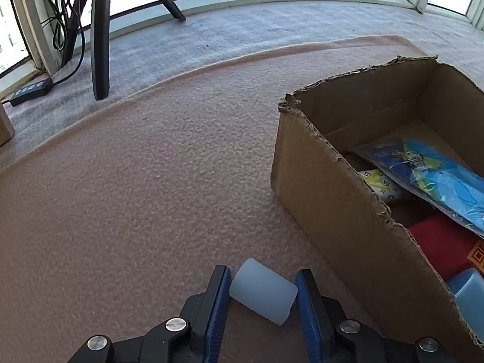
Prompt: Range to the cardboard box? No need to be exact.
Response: 104 millimeters.

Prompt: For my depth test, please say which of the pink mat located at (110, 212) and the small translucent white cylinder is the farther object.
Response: The pink mat.

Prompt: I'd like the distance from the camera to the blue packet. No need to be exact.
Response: 124 millimeters.

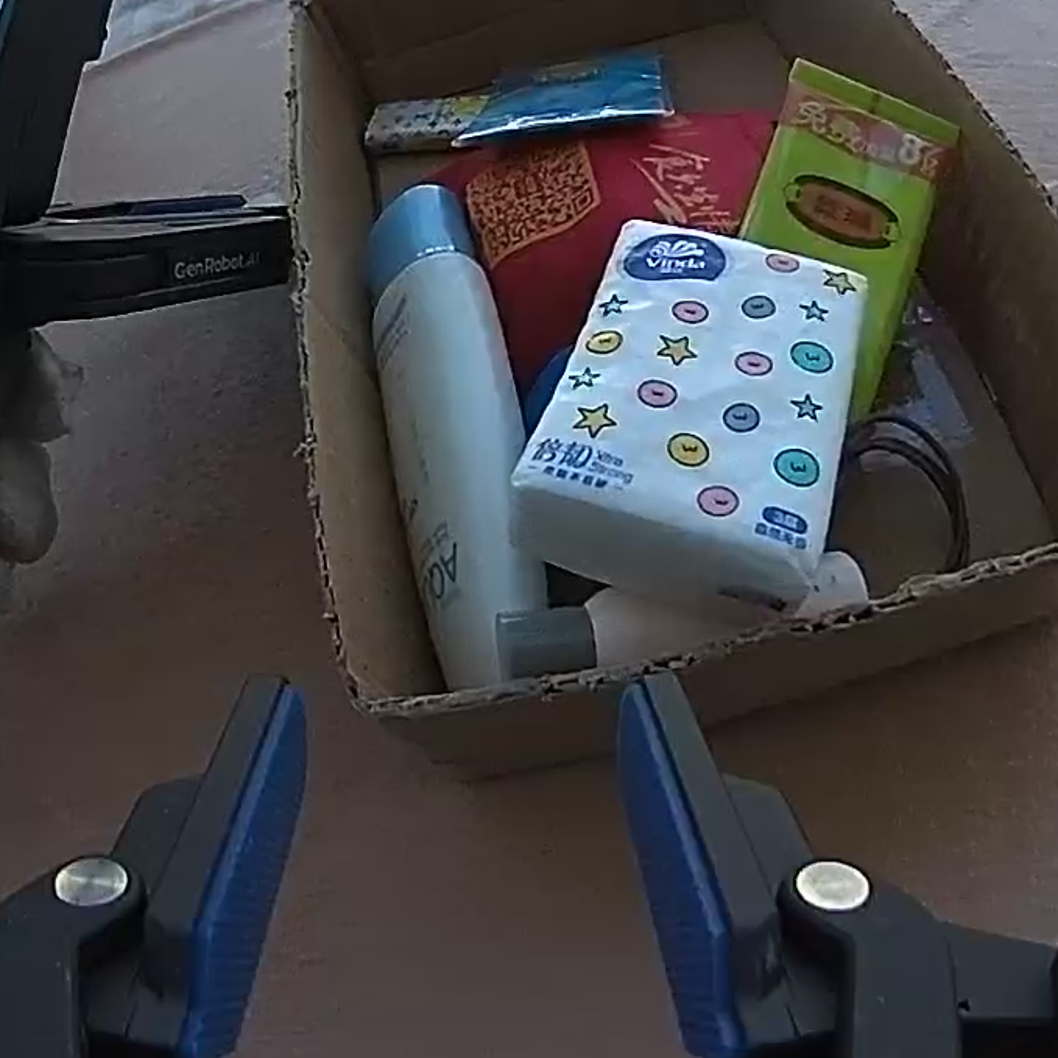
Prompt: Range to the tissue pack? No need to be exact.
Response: 166 millimeters.

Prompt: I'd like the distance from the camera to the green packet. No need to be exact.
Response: 211 millimeters.

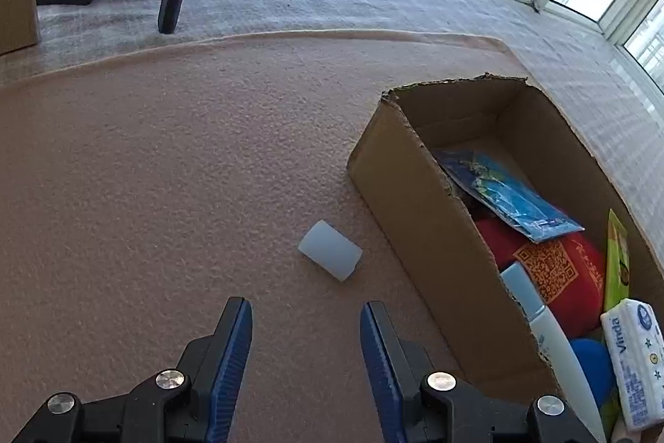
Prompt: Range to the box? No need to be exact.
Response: 175 millimeters.

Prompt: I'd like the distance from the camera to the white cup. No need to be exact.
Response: 191 millimeters.

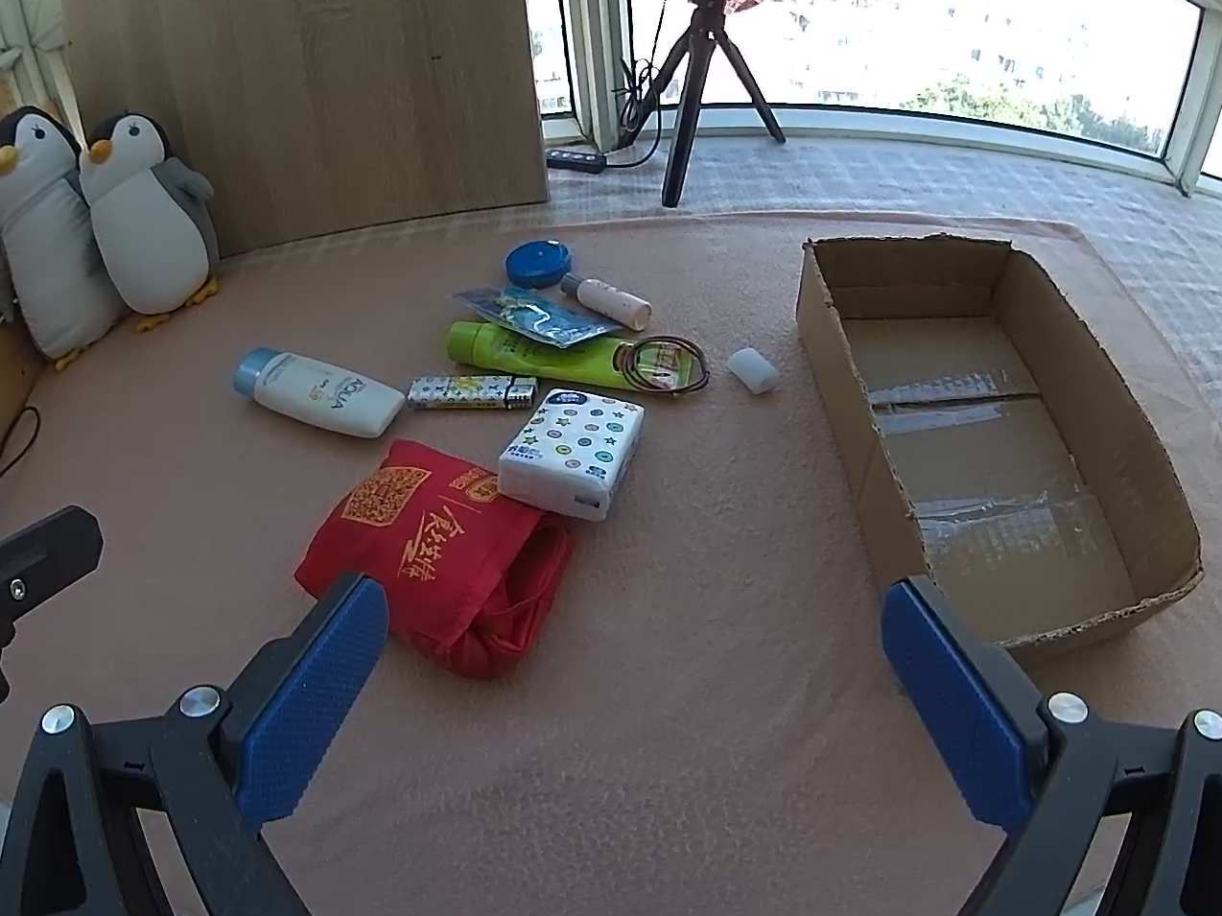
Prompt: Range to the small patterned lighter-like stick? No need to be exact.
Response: 356 millimeters.

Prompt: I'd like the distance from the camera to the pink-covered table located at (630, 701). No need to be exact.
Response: 239 millimeters.

